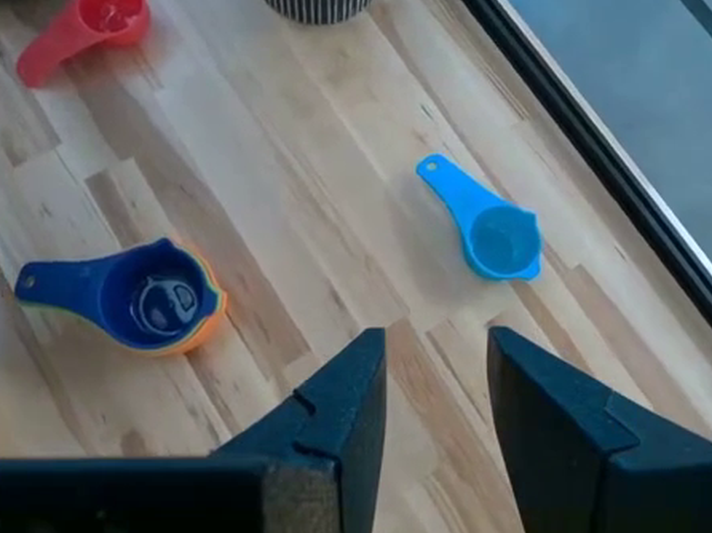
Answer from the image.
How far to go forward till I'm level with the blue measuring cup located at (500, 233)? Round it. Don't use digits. thirty-four centimetres
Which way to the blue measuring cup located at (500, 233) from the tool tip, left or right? right
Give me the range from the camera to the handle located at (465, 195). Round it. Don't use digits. forty-five centimetres
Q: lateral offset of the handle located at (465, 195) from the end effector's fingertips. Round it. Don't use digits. right by five centimetres
